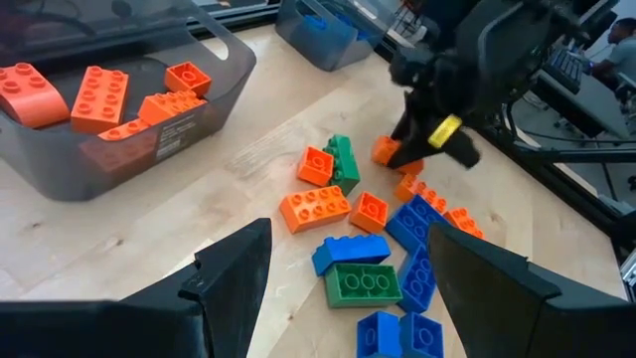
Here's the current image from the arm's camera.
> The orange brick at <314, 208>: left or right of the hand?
Left
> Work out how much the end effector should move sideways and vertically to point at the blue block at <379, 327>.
Right 3.5 cm, down 13.5 cm
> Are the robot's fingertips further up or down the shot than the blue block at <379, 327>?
Up
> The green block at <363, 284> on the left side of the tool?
No
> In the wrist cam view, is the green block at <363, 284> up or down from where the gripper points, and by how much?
Down 12.4 cm
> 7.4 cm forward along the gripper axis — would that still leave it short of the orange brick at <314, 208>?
Yes
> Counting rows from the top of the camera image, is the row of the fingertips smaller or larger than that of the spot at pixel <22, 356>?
Smaller
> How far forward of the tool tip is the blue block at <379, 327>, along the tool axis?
~9.9 cm
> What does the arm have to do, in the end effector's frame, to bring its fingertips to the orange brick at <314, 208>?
Left 1.7 cm, down 7.2 cm, forward 18.3 cm
